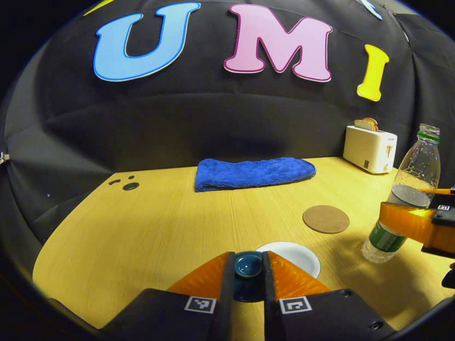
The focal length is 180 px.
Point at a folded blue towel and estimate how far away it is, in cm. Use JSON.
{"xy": [253, 173], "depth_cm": 53.2}
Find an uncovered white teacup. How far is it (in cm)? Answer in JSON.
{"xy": [249, 266], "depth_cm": 11.8}
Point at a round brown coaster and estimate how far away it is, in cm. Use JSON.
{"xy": [326, 219], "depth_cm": 31.9}
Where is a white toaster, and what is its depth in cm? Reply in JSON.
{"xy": [369, 148], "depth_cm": 51.3}
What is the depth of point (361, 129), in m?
0.54
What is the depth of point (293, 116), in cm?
57.1
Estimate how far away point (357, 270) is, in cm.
18.5
